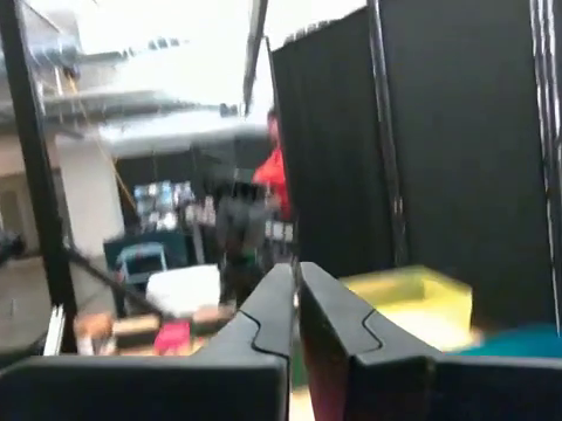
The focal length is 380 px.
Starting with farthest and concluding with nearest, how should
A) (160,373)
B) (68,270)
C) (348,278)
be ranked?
(348,278)
(68,270)
(160,373)

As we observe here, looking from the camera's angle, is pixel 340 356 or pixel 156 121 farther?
pixel 156 121

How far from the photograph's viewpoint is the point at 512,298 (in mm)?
1456

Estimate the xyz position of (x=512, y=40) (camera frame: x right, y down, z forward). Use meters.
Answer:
(0.790, -0.584, 1.343)

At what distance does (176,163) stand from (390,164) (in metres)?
3.780

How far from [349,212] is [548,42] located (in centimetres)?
88.4

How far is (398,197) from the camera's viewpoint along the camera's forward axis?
144.0 cm

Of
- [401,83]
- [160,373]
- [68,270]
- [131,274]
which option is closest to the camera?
[160,373]

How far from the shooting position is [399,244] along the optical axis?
146.0 centimetres

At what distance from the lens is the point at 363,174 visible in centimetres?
149.8

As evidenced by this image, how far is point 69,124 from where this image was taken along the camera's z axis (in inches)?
184.41

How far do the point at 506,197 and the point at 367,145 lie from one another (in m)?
0.530

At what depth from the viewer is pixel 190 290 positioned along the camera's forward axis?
7.039ft

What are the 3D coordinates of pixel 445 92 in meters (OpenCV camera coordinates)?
(0.580, -0.417, 1.377)

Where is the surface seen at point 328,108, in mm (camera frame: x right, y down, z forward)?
(186, -408, 1527)

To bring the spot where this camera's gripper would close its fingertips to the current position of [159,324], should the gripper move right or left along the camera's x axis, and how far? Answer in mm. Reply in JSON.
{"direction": "left", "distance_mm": 263}

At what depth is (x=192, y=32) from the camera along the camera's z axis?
10.498 ft

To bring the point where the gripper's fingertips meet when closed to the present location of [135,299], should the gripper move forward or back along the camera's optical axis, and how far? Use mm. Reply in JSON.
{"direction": "forward", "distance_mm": 625}

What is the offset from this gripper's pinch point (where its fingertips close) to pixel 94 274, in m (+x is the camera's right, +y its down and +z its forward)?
(-0.370, 0.106, 0.607)

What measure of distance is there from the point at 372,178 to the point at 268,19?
1.839 meters

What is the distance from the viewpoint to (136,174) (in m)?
4.766

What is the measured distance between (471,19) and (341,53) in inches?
17.47

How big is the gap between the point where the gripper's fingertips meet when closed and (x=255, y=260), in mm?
631

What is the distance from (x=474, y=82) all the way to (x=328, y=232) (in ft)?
2.500

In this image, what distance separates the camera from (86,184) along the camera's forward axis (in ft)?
15.650

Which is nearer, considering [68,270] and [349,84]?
[68,270]

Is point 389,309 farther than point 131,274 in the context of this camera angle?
No
